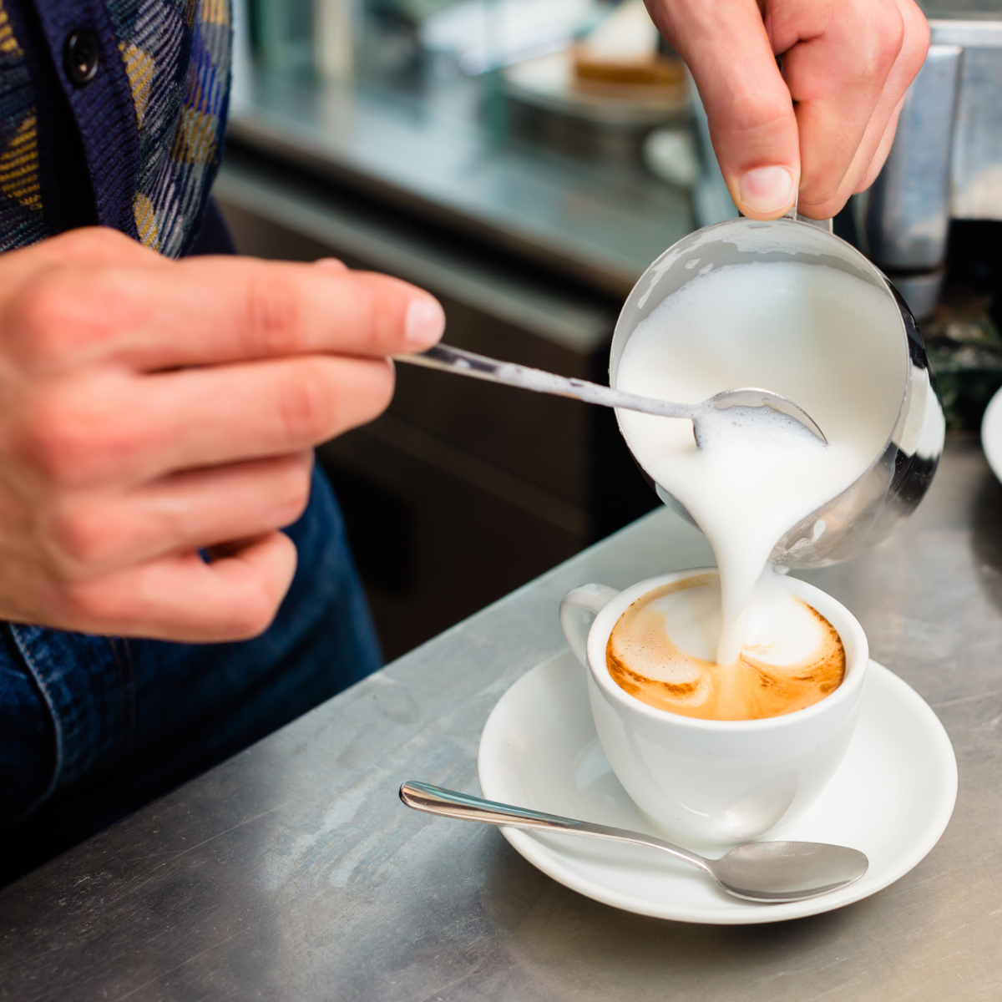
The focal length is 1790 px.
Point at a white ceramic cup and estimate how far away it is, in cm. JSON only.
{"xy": [713, 753], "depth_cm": 52.1}
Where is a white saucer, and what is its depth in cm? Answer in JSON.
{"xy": [653, 883], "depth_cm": 53.2}
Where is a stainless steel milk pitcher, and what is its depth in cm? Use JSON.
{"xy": [916, 401], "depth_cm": 55.8}
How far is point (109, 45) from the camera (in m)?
0.54
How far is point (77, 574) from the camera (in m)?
0.45
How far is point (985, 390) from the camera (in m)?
0.76
